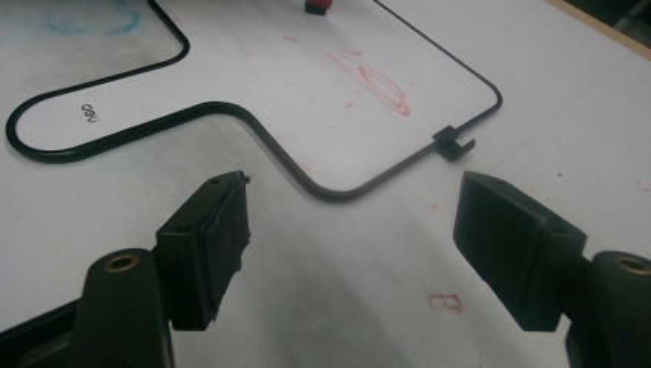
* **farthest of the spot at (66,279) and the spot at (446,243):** The spot at (446,243)
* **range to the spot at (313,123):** 174mm
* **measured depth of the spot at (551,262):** 69mm
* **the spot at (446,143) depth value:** 183mm
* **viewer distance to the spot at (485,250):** 86mm
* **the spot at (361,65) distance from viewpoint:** 213mm
